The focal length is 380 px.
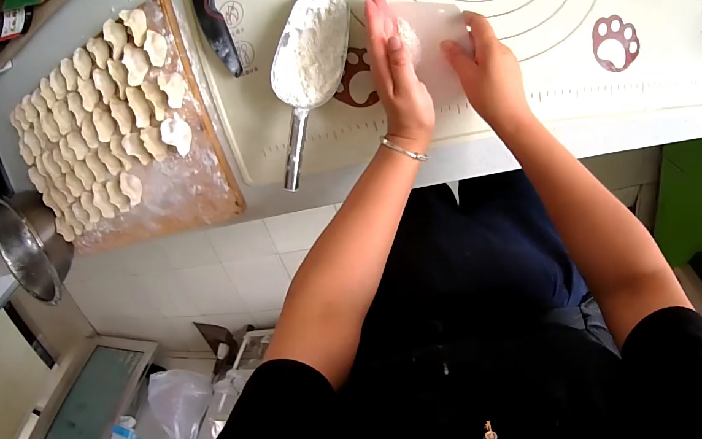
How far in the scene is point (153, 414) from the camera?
1315mm

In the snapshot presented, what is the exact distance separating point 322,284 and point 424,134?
175 millimetres

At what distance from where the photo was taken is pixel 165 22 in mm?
380

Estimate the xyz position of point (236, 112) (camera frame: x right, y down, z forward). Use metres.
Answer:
(-0.149, -0.134, 0.452)

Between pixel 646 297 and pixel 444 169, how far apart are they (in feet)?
0.94

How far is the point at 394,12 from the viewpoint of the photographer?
36.3 centimetres

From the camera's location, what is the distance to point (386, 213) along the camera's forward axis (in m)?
0.37

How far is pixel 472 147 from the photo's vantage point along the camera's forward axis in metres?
0.44

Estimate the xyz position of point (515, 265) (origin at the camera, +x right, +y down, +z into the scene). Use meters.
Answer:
(0.175, 0.050, 0.375)

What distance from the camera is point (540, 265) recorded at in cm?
37.7

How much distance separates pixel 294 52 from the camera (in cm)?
38.9

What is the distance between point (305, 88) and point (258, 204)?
18.7 centimetres

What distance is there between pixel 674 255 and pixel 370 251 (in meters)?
1.19

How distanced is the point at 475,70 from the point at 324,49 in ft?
0.54

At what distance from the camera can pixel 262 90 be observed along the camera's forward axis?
0.43 metres

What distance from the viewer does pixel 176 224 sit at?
535mm

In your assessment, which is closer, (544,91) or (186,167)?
(544,91)

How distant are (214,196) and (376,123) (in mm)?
240

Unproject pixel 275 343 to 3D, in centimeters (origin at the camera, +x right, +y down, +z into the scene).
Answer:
(-6.8, 10.7, 31.4)
